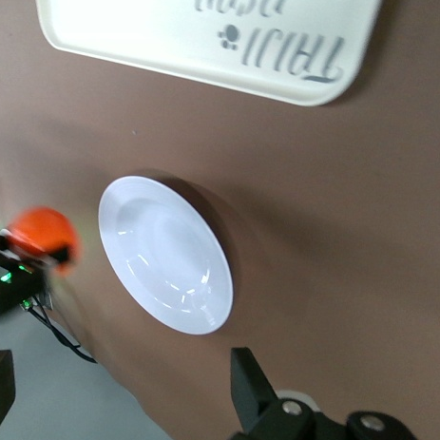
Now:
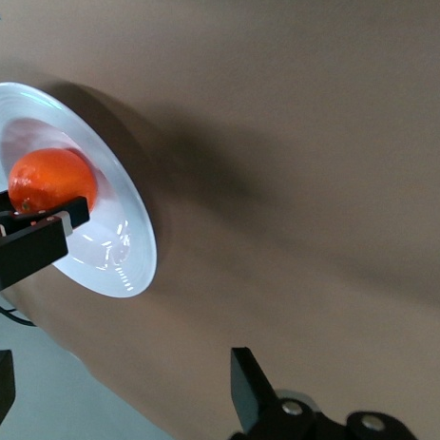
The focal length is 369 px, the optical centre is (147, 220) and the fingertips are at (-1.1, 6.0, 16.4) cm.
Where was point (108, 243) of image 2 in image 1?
[192, 291]
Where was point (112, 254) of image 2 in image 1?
[194, 300]
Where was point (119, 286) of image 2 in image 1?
[197, 325]
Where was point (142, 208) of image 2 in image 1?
[225, 267]
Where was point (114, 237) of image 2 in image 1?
[198, 287]
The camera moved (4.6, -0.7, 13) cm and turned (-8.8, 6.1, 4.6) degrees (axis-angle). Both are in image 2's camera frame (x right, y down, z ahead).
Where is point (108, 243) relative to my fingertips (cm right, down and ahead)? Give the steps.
Match in image 1: (192, 291)
Lens distortion: small
Corrected for the turn = (192, 291) rotated by (8.8, -6.1, -4.6) degrees = (155, 231)
Parallax in x = 155 − 108 = 47 px
Pixels from centre = 155 − 147 = 8 px
Depth = (focal length × move right − pixels from centre × move ahead) / parallax = (369 × 4.6 − 8 × 13) / 47 = (1697.4 − 104) / 47 = 1593.4 / 47 = 33.9 cm
Right of the camera = (x − centre x) × depth / focal length = (108 − 147) × 33.9 / 369 = -3.6 cm
Down from the camera = (y − centre y) × depth / focal length = (243 − 220) × 33.9 / 369 = 2.1 cm
From the fingertips = (right, down, depth) − fingertips = (-3.6, 2.1, 33.9) − (-1.1, 6.0, 16.4) = (-2.5, -3.9, 17.5) cm
If I closed now, would that point be between the fingertips? no
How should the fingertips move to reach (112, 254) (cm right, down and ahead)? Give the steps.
Match in image 1: (194, 300)
Lens distortion: small
Corrected for the turn = (194, 300) rotated by (8.8, -6.1, -4.6) degrees = (158, 239)
Parallax in x = 158 − 112 = 46 px
Pixels from centre = 158 − 147 = 11 px
Depth = (focal length × move right − pixels from centre × move ahead) / parallax = (369 × 4.6 − 11 × 13) / 46 = (1697.4 − 143) / 46 = 1554.4 / 46 = 33.8 cm
Right of the camera = (x − centre x) × depth / focal length = (112 − 147) × 33.8 / 369 = -3.2 cm
Down from the camera = (y − centre y) × depth / focal length = (254 − 220) × 33.8 / 369 = 3.1 cm
From the fingertips = (right, down, depth) − fingertips = (-3.2, 3.1, 33.8) − (-1.1, 6.0, 16.4) = (-2.1, -2.9, 17.4) cm
If I closed now, would that point be between the fingertips? no
